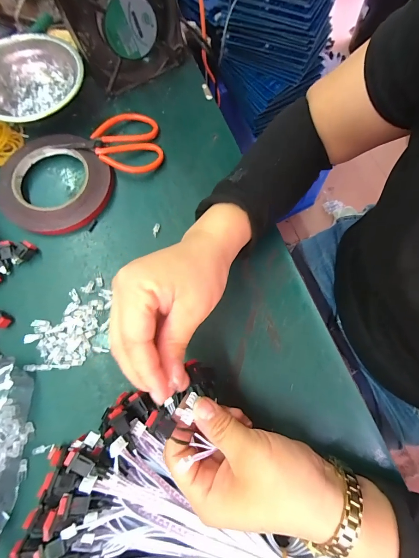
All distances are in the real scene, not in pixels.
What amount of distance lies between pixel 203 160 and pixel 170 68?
15.1cm

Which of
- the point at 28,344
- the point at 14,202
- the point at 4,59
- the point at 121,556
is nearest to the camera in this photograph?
the point at 121,556

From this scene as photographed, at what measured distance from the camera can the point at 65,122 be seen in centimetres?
37.3

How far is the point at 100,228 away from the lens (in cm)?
32.4

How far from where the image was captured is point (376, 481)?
0.650ft

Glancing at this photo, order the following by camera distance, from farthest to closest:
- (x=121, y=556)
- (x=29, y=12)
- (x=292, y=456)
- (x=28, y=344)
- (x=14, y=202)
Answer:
1. (x=29, y=12)
2. (x=14, y=202)
3. (x=28, y=344)
4. (x=121, y=556)
5. (x=292, y=456)

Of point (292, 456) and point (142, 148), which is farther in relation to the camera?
point (142, 148)

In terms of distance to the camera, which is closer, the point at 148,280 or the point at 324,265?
the point at 148,280

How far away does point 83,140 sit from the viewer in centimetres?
34.7

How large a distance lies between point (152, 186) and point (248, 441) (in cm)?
28.7

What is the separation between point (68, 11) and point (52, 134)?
4.78 inches

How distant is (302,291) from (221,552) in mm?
223

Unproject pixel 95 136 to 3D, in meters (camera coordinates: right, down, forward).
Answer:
(-0.131, -0.168, 0.347)

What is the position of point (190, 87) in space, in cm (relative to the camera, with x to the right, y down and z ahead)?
(-2.2, -25.7, 38.3)

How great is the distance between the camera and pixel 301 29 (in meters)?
0.529

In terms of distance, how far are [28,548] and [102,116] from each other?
1.401 ft

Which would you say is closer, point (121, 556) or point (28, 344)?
point (121, 556)

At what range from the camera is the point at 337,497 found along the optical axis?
16.5 centimetres

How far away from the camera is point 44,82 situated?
38.7cm

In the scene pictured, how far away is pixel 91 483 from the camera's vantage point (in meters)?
0.197

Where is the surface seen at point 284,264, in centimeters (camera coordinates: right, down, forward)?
(8.2, -1.6, 29.2)

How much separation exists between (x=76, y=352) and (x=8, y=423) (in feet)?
0.261

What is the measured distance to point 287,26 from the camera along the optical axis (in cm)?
53.7
